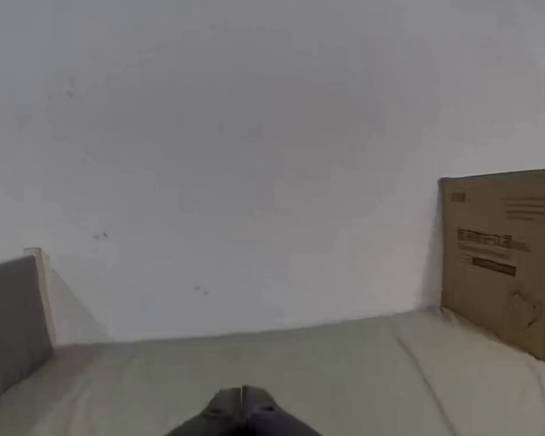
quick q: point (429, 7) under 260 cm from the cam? yes
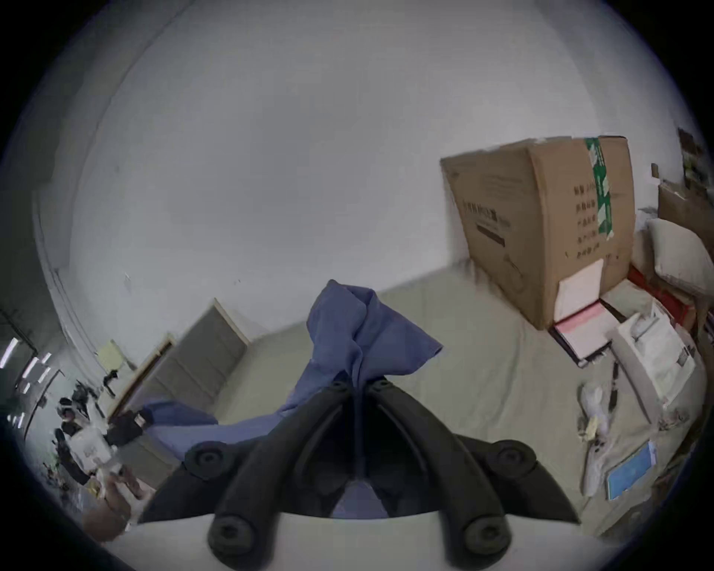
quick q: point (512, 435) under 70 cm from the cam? yes
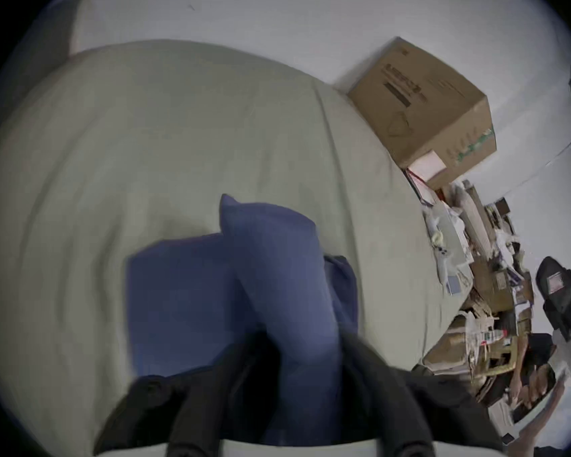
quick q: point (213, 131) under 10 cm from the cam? no
